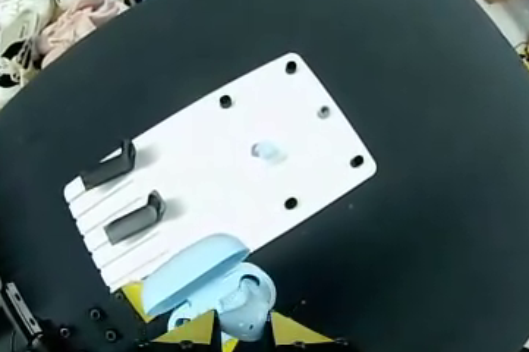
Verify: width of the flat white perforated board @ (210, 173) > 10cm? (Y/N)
Y
